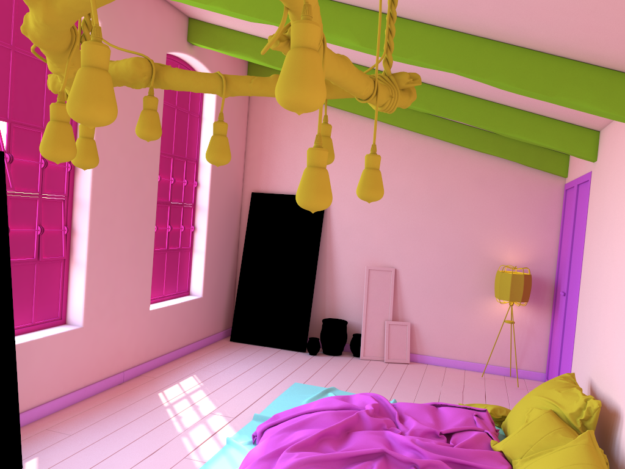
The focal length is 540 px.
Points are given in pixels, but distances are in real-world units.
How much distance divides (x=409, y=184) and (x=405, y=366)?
2.48 m

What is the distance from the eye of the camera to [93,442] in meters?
4.28

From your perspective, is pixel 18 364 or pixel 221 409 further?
pixel 221 409

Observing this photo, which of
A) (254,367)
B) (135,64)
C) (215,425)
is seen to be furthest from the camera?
(254,367)

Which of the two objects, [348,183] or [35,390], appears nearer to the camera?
[35,390]

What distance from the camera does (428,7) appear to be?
3483 mm

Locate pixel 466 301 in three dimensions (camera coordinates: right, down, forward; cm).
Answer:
(209, 82, 733)

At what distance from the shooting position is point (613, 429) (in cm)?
377

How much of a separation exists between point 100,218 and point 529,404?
13.5ft

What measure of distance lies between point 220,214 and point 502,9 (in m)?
5.16

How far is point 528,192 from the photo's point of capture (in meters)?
7.07

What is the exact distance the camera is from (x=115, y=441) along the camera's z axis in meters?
4.33

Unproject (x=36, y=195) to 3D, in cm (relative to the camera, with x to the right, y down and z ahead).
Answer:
(-239, -40, 469)

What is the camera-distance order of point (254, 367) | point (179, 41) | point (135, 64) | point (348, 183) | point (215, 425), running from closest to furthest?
point (135, 64)
point (215, 425)
point (179, 41)
point (254, 367)
point (348, 183)

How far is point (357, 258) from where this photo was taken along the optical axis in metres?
7.75

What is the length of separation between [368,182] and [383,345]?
5.83 meters

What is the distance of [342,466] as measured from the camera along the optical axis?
337cm

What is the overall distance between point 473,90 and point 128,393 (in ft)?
14.9

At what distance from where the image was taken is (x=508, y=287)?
263 inches

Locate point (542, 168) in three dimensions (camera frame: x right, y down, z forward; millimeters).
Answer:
(2932, -922, 6888)

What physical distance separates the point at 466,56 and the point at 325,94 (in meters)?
3.03

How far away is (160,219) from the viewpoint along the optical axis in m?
6.56
